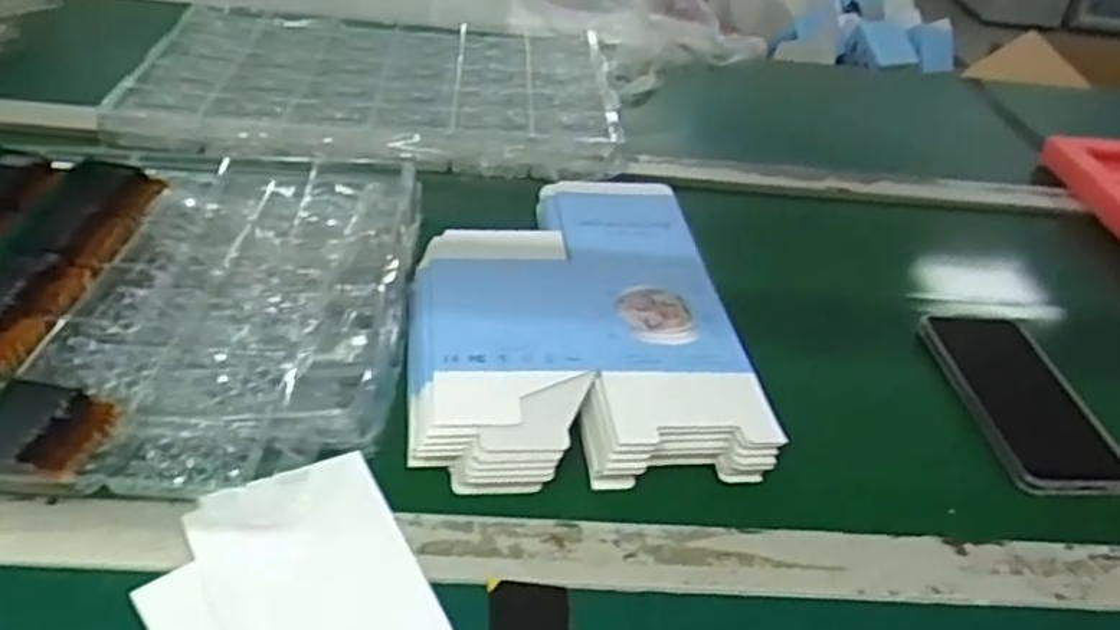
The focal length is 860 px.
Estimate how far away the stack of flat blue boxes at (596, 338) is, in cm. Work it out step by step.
Endpoints: (408, 437), (787, 437)
True size ≈ 26.3 cm
Apparent size = 787 - 408 = 379 px
Depth = focal length × true size / apparent size = 860 × 26.3 / 379 = 59.7 cm
